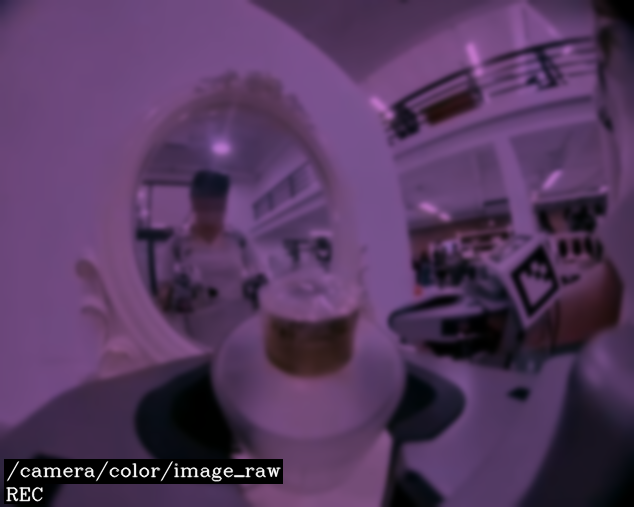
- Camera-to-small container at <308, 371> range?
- ~7.2 cm
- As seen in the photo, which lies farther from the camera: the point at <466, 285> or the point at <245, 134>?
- The point at <245, 134>
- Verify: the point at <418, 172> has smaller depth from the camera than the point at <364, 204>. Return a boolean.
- False
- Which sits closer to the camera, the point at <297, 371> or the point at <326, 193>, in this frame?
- The point at <297, 371>
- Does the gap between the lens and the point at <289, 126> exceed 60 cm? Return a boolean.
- False
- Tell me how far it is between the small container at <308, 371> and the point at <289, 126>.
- ~53.7 cm
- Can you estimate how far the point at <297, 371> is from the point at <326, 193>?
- ~49.2 cm
